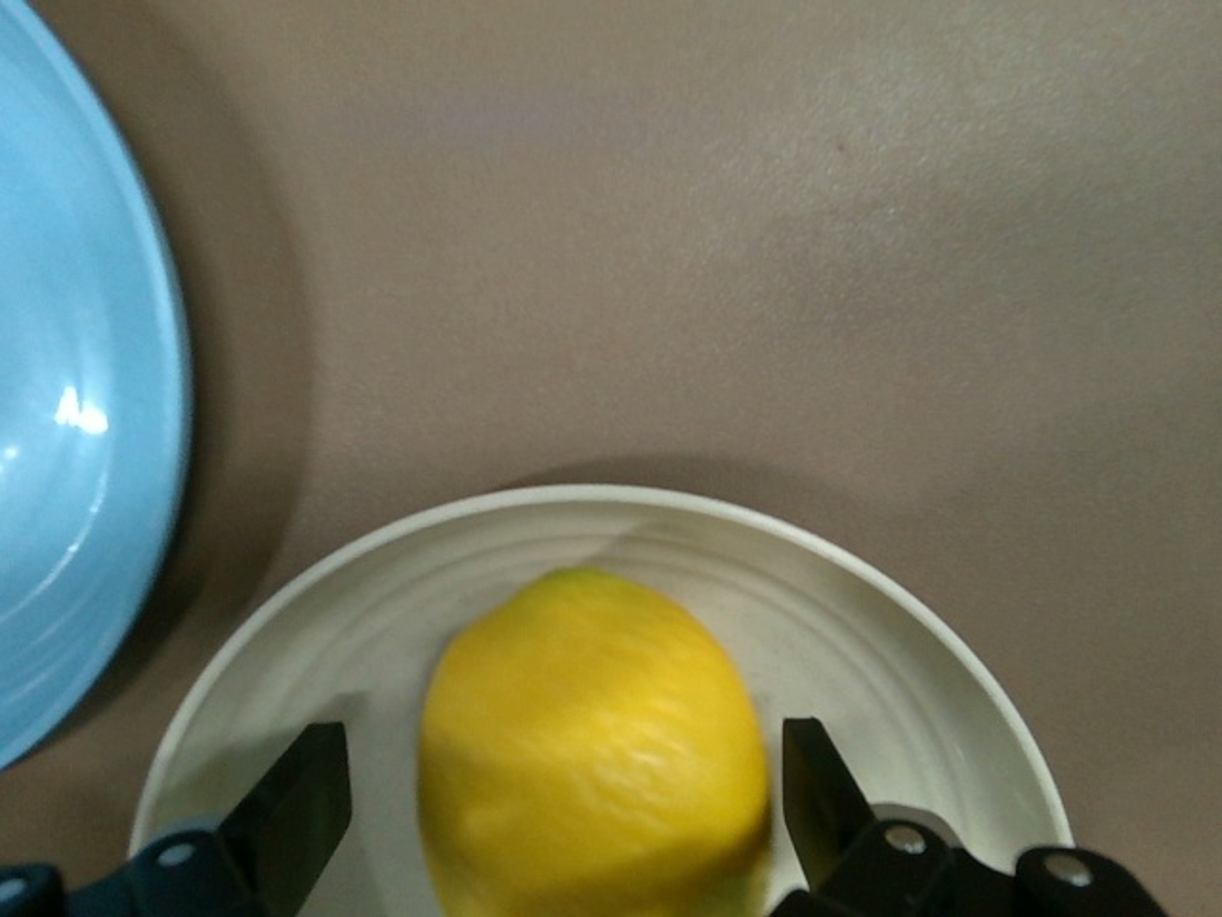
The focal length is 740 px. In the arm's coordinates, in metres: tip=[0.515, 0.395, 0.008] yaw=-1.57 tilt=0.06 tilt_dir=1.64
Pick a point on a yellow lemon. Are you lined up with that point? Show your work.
Yellow lemon: pixel (596, 746)
Where the gripper would land: (567, 730)
Gap right in the image ≈ 0.010 m
Gap up in the image ≈ 0.015 m (as if seen from straight overhead; perspective puts the point's pixel below the landing spot)
Image right, in the arm's axes = (cos(yaw), sin(yaw)) = (cos(-1.57), sin(-1.57)) = (0.001, -1.000)
Image up, in the arm's axes = (-sin(yaw), cos(yaw)) = (1.000, 0.001)
Move = gap right × image right + gap up × image up = 0.010 × (0.001, -1.000) + 0.015 × (1.000, 0.001) = (0.015, -0.010) m
Goal = tip + move = (0.515, 0.395) + (0.015, -0.010) = (0.530, 0.385) m
Distance to move = √(0.015² + (-0.010)²) = 0.018 m
Lined up (within 0.02 m)? 0.018 < 0.02, so yes
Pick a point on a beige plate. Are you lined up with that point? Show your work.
Beige plate: pixel (898, 633)
Where the gripper would land: (567, 730)
Gap right in the image ≈ 0.071 m
Gap up in the image ≈ 0.024 m
Image right, in the arm's axes = (cos(yaw), sin(yaw)) = (cos(-1.57), sin(-1.57)) = (0.001, -1.000)
Image up, in the arm's axes = (-sin(yaw), cos(yaw)) = (1.000, 0.001)
Move = gap right × image right + gap up × image up = 0.071 × (0.001, -1.000) + 0.024 × (1.000, 0.001) = (0.024, -0.071) m
Goal = tip + move = (0.515, 0.395) + (0.024, -0.071) = (0.539, 0.324) m
Distance to move = √(0.024² + (-0.071)²) = 0.075 m
Lined up (within 0.02 m)? 0.075 ≥ 0.02, so no
